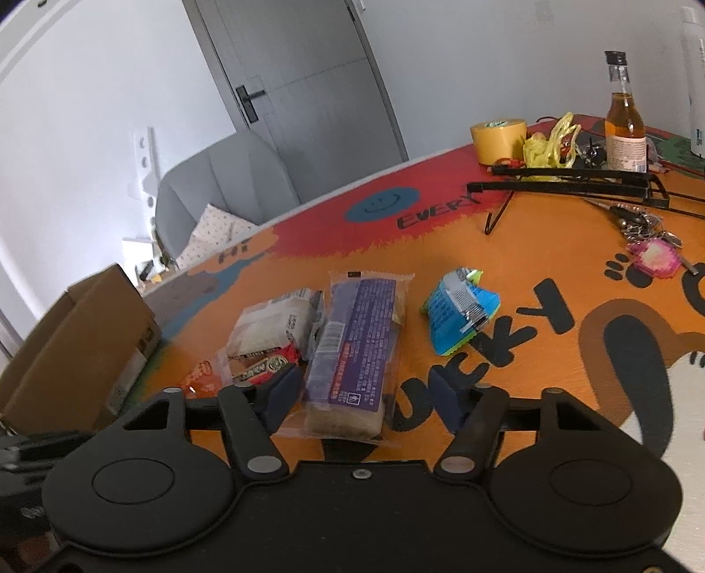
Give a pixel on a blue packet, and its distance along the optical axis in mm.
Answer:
(461, 311), 169 mm

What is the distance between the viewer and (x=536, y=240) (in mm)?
236

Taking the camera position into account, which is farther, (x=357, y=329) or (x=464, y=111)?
(x=464, y=111)

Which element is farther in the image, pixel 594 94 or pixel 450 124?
pixel 450 124

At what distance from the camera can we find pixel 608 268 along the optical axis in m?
0.183

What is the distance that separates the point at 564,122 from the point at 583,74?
1.481ft

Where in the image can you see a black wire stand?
(569, 183)

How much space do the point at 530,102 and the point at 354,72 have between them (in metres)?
1.228

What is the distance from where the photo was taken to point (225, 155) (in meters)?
0.947

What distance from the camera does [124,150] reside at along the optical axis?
4.566 ft

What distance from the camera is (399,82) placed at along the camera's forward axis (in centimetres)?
144.3

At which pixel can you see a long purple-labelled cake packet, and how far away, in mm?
(353, 348), 172 mm

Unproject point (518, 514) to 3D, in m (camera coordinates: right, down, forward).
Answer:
(0.026, 0.036, 0.040)

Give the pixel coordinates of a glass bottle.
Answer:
(624, 119)

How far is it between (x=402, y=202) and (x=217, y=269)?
0.845 ft

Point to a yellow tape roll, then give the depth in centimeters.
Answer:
[498,139], 35.6 centimeters

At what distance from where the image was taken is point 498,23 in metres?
0.615

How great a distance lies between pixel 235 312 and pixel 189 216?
2.719ft

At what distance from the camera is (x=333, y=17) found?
1362 millimetres

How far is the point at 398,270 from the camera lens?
0.877 feet

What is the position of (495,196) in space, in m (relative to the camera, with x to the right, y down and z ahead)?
(0.140, -0.099, 0.316)

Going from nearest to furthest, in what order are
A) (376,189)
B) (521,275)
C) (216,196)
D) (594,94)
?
(521,275), (376,189), (594,94), (216,196)
